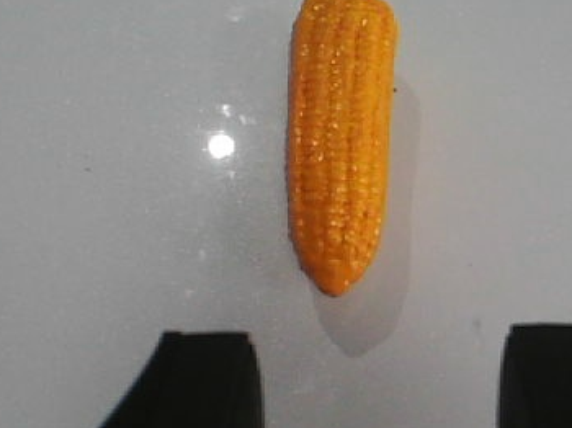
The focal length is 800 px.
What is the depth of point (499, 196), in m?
0.345
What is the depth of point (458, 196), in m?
0.346
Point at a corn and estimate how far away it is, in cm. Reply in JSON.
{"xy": [344, 36], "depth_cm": 33.5}
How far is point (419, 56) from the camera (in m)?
0.383
